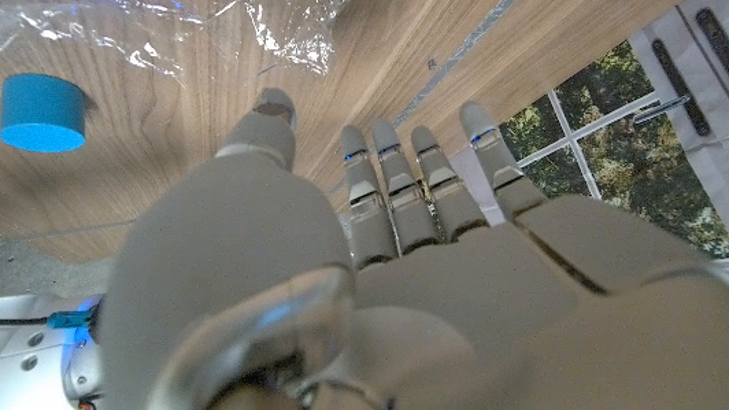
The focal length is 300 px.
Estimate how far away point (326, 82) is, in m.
0.305
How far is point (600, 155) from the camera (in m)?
0.450
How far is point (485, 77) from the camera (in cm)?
39.7
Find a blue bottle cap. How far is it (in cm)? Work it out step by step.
Position in the image: (43, 111)
Edge pixels: (43, 152), (46, 74)
Apparent size = sqrt((46 - 43)^2 + (152 - 74)^2) = 78 px
Physical size ≈ 5.0 cm
Distance from the camera = focal length * physical size / apparent size = 300 * 5.0 / 78 = 19.2 cm
